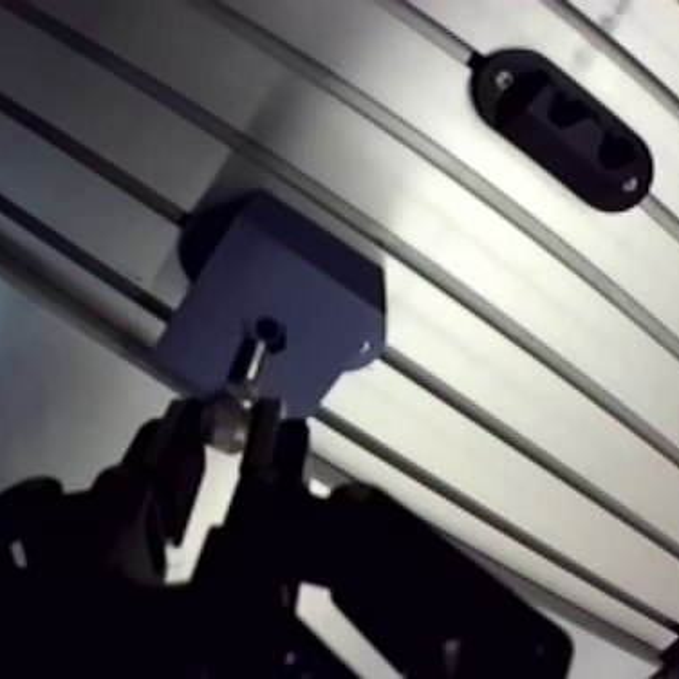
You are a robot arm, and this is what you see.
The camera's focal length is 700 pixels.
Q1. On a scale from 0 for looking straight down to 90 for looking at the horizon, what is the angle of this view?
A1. Around 21°.

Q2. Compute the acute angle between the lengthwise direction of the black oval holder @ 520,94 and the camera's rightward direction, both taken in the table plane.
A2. Around 35°.

